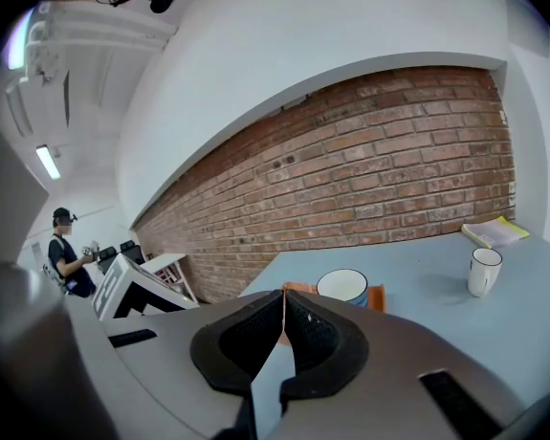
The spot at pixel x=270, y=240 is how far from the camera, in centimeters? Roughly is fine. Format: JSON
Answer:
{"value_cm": 79}
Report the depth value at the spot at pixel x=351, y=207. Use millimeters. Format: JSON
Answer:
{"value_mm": 537}
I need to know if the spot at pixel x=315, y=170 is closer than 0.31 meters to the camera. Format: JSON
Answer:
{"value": false}
